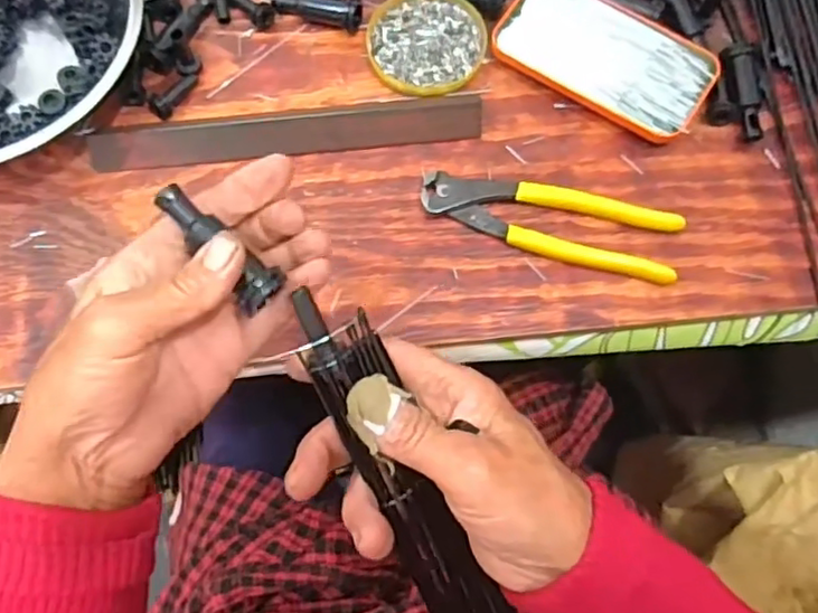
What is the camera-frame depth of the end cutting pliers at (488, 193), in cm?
45.0
